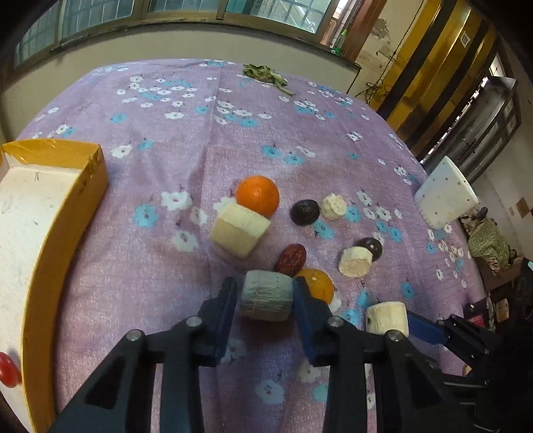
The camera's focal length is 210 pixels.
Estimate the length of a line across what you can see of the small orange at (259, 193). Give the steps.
Real size ≈ 3.4 cm
Edge pixels: (239, 184), (278, 203)
Apparent size = √((278 − 239)² + (203 − 184)²) = 43 px
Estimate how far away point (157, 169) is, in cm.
16.4
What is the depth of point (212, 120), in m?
0.231
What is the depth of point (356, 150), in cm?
30.3
